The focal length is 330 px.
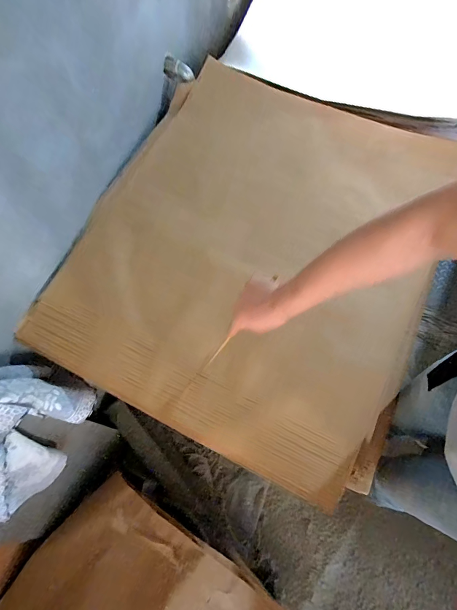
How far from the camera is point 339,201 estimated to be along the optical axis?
81.0 centimetres

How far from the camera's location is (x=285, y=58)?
189.6 centimetres

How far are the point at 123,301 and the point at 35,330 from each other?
0.597 feet

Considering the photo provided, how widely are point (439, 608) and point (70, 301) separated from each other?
4.681 ft

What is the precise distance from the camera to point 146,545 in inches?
33.02

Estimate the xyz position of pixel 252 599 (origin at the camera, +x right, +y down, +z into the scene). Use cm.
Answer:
(7.3, 89.5, 88.1)

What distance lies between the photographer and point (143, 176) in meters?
0.85

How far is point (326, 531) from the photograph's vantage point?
1050 millimetres

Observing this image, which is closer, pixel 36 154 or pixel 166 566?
pixel 36 154

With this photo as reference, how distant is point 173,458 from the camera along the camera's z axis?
1094 millimetres

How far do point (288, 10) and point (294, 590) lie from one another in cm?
234.3

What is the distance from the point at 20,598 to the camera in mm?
808

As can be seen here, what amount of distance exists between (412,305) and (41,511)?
1102mm

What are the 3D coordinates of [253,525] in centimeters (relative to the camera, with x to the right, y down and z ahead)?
(9.0, 78.7, 106.7)

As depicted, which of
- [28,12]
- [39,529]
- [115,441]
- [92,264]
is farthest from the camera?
[115,441]

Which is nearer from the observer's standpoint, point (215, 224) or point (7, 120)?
point (7, 120)

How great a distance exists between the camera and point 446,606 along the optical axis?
0.89 m

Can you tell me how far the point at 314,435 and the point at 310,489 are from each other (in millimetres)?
97

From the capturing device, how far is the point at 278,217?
0.82 meters

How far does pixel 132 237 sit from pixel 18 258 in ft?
0.77

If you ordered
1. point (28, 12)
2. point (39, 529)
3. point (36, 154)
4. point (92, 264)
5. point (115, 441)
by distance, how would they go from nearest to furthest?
1. point (28, 12)
2. point (36, 154)
3. point (92, 264)
4. point (39, 529)
5. point (115, 441)

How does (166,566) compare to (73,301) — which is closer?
(73,301)

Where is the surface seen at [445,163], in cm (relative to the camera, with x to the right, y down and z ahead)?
(51.4, -32.6, 79.3)
